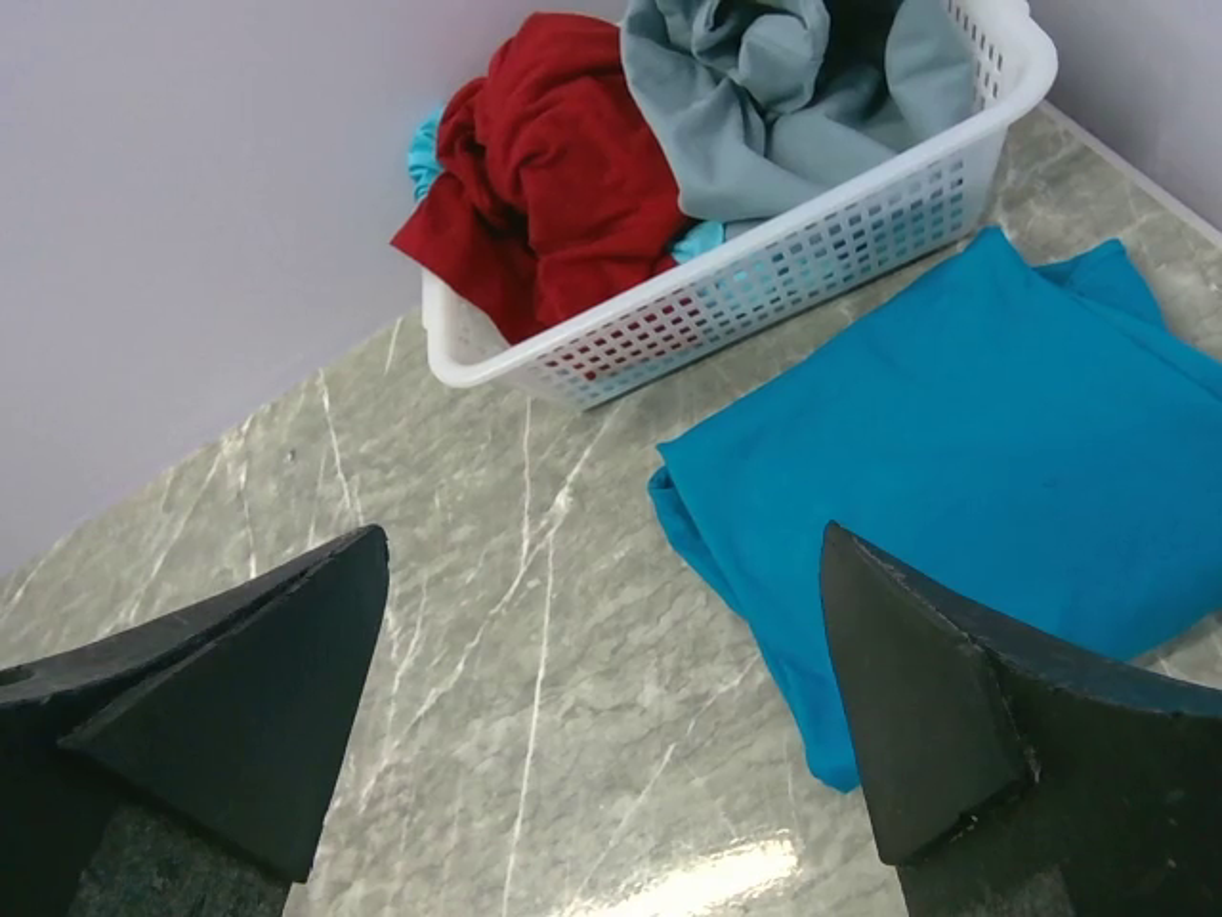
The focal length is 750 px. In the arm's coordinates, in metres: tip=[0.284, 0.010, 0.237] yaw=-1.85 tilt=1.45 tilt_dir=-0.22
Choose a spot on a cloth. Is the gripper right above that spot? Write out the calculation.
Cloth: at (1012, 428)
Spot straight below the gripper: (869, 751)
Gap right in the picture ~ 0.089 m
Gap up in the picture ~ 0.124 m
Picture right, in the arm's axes = (cos(yaw), sin(yaw)) = (cos(-1.85), sin(-1.85)) = (-0.276, -0.961)
Picture up, in the arm's axes = (-sin(yaw), cos(yaw)) = (0.961, -0.276)
Move = gap right * picture right + gap up * picture up = 0.089 * (-0.276, -0.961) + 0.124 * (0.961, -0.276) = (0.095, -0.120) m
New position = tip + move = (0.284, 0.010) + (0.095, -0.120) = (0.379, -0.110) m
Distance to move = sqrt(0.095**2 + (-0.120)**2) = 0.153 m
Lined up (within 0.02 m)? 0.153 >= 0.02, so no
